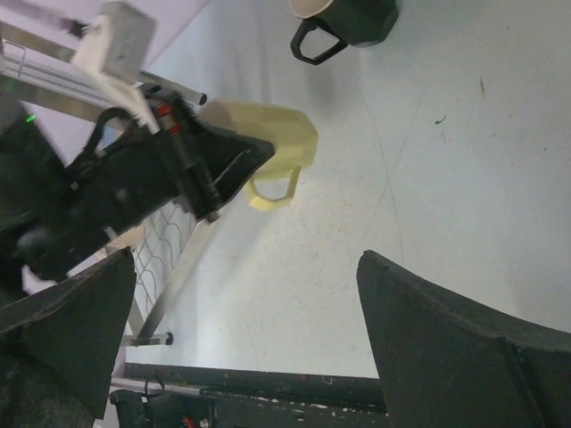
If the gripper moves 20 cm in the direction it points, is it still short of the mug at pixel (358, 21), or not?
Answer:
yes
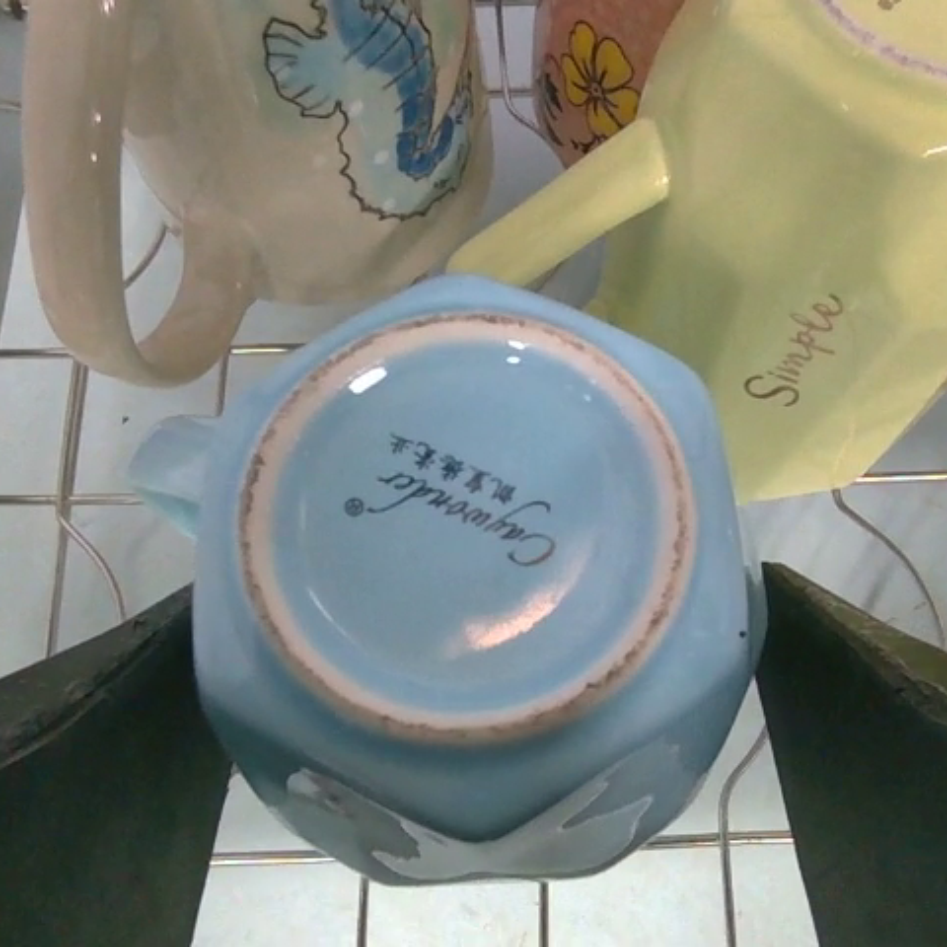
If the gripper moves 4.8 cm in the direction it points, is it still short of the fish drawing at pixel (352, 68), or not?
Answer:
yes
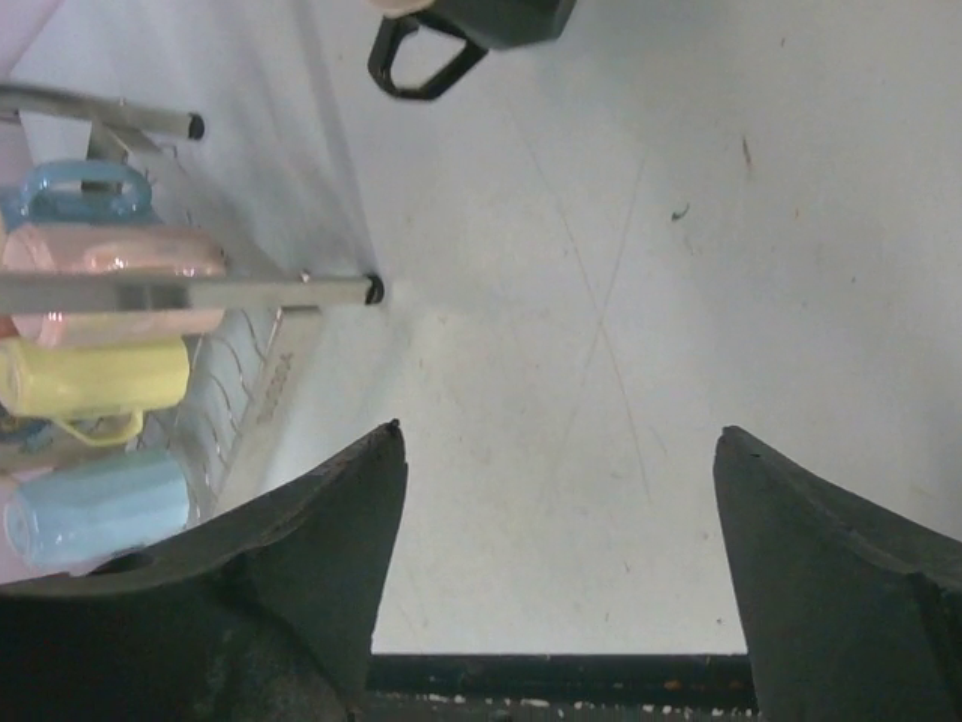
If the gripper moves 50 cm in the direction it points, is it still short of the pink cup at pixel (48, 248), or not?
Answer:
no
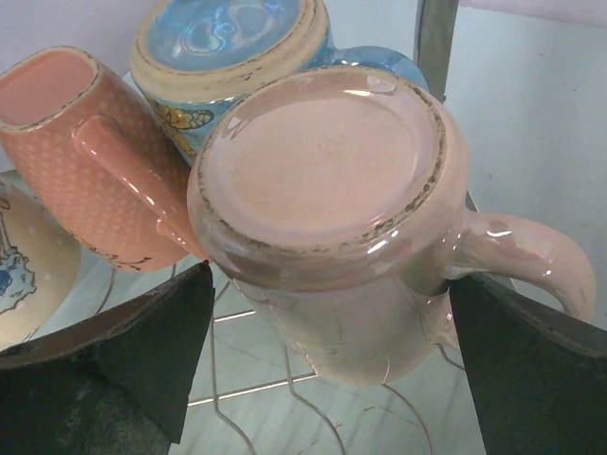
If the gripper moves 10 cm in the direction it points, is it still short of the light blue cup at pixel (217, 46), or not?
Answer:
no
